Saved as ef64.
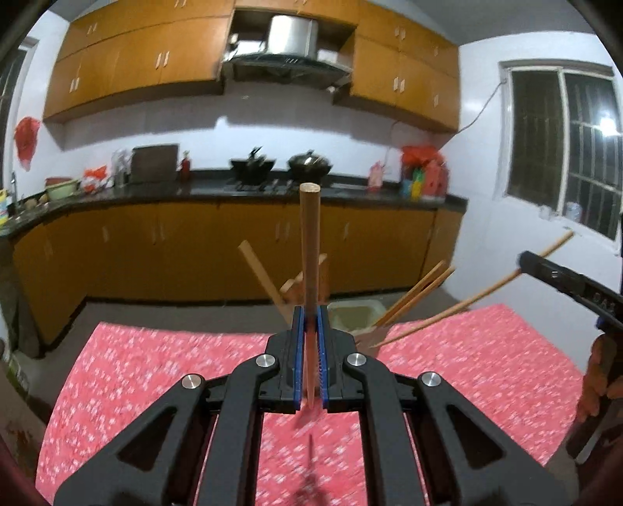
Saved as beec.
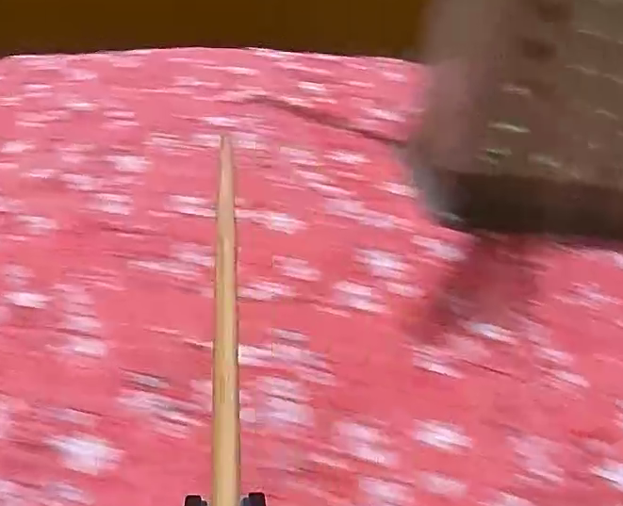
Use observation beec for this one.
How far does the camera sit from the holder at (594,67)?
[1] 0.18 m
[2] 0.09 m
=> [1]
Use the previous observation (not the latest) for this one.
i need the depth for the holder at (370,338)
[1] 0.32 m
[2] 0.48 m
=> [1]
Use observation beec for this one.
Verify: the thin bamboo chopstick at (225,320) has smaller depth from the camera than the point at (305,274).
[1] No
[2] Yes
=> [2]
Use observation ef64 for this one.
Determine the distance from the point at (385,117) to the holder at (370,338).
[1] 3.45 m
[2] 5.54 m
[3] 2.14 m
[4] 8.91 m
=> [3]
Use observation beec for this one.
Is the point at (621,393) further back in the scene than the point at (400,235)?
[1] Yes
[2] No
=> [2]
